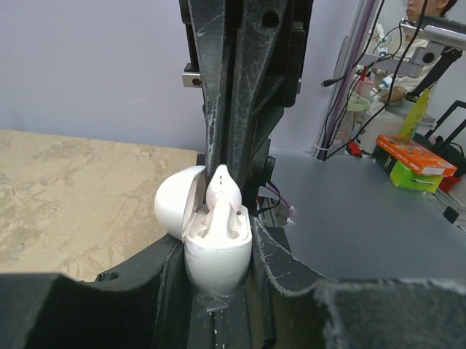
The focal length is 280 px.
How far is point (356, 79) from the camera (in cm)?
69.1
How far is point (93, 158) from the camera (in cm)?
61.0
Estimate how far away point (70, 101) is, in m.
0.684
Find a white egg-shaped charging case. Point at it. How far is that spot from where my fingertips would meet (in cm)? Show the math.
Where the fingertips would meet: at (221, 223), depth ≈ 14.8 cm
White egg-shaped charging case: at (214, 229), depth ≈ 10.1 cm
Ahead = object depth - fingertip depth = 10.1 - 14.8 = -4.7 cm
Right of the fingertips ≈ 0.0 cm
Down from the fingertips ≈ -0.6 cm
Total distance = √(ahead² + right² + down²) = √((-4.7)² + 0.0² + (-0.6)²) = 4.7 cm
